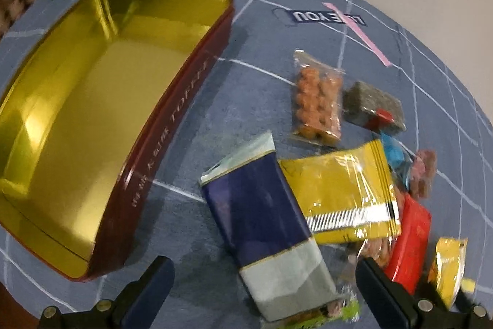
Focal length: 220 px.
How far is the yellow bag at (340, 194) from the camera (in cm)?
15.7
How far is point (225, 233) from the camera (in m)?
0.139
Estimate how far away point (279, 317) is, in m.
0.136
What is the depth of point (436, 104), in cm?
25.3
